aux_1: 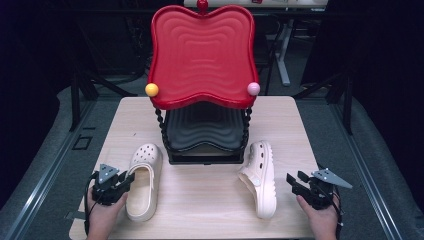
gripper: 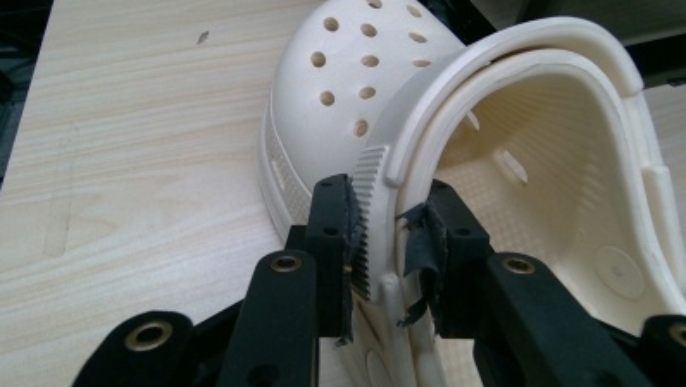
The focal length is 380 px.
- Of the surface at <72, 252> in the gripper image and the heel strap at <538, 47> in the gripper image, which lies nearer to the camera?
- The heel strap at <538, 47> in the gripper image
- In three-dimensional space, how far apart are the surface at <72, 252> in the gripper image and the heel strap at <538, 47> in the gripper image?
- 20.7 centimetres
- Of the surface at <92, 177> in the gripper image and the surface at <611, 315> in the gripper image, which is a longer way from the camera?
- The surface at <92, 177> in the gripper image
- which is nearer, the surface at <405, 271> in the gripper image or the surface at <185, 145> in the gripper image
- The surface at <405, 271> in the gripper image
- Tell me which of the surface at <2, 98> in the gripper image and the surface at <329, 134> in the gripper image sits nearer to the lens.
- The surface at <329, 134> in the gripper image
